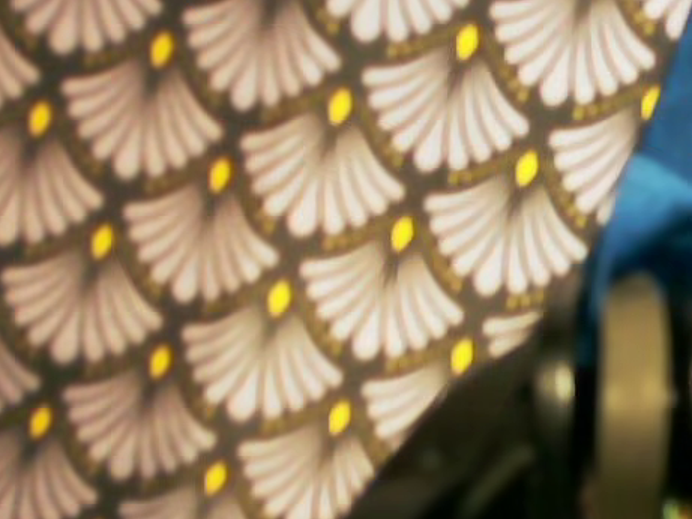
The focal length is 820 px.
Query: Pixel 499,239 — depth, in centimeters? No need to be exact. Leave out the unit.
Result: 17
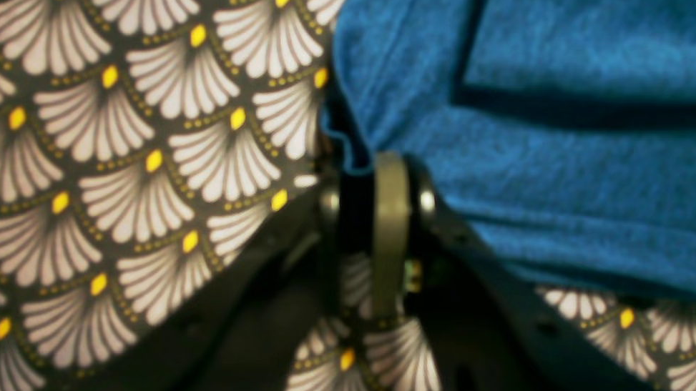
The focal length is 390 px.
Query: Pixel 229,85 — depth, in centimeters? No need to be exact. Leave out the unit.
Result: 12
